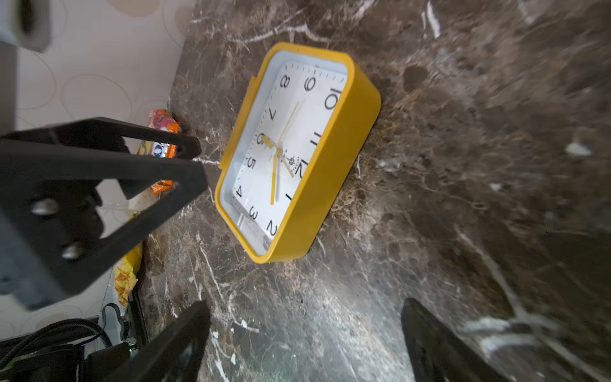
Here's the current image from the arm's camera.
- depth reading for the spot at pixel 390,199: 14.2 cm.
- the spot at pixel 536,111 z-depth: 10.4 cm.
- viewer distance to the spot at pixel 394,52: 15.2 cm.
